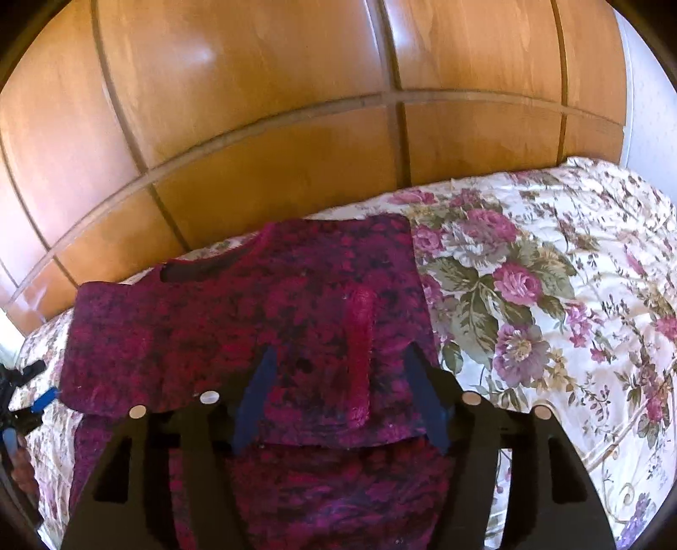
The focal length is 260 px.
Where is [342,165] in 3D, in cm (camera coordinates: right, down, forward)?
(0.7, -17.4, 36.1)

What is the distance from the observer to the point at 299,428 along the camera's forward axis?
13.0cm

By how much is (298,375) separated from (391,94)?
1.191ft

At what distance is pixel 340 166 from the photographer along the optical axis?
1.190ft

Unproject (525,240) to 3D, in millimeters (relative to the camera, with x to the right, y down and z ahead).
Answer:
(215, -48, 240)

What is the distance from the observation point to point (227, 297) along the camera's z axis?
195mm

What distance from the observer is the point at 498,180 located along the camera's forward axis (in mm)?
334

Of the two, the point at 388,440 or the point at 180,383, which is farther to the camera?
the point at 180,383

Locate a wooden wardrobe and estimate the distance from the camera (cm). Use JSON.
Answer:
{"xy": [296, 127], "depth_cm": 31.1}

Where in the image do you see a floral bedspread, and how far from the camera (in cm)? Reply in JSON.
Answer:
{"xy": [550, 296], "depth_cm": 18.7}

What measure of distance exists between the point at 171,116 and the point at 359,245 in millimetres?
331

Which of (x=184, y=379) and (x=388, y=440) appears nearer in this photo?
(x=388, y=440)

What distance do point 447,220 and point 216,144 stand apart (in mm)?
326

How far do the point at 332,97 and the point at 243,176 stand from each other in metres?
0.172

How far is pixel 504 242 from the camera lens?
244 mm

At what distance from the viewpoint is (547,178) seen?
1.033 feet

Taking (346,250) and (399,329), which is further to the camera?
(346,250)

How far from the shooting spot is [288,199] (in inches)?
15.21

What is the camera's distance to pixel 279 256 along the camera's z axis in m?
0.210
